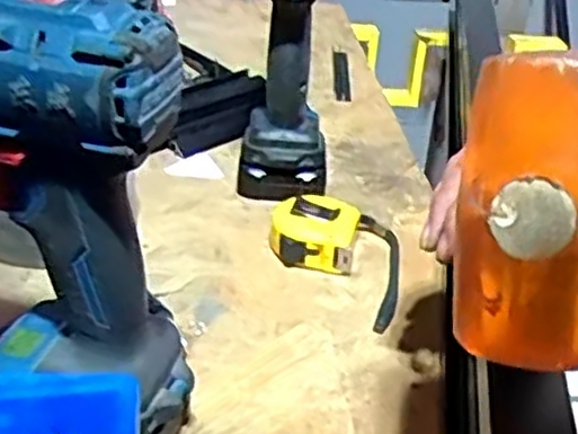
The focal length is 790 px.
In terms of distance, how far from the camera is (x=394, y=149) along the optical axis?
753mm

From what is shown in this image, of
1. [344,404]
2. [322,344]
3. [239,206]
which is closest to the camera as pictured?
[344,404]

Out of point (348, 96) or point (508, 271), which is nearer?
point (508, 271)

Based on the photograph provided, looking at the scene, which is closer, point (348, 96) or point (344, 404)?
point (344, 404)

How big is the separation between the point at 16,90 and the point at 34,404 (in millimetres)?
124

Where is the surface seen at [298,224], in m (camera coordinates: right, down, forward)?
(0.007, 0.006, 0.567)

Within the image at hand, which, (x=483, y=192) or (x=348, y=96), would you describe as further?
(x=348, y=96)

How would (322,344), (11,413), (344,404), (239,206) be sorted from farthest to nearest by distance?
(239,206) > (322,344) > (344,404) > (11,413)

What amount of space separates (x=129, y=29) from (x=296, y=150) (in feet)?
1.12

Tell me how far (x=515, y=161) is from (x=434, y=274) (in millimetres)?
310

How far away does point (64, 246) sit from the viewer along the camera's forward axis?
13.63 inches

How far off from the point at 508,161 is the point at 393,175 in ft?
1.50

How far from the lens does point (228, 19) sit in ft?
3.48

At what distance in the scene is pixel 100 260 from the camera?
348 mm

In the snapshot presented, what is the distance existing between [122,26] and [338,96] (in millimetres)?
598

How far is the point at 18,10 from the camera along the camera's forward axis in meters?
0.30

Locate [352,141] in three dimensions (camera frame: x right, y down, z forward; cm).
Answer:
(6.2, -7.4, 77.1)

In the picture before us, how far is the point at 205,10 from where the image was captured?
108.5 cm

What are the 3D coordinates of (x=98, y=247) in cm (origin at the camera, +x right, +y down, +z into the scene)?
(-8.1, 1.3, 34.5)

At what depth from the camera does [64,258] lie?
34.9 centimetres

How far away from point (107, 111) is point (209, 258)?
293 mm

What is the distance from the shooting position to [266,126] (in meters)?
0.63

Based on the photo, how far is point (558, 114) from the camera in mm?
250
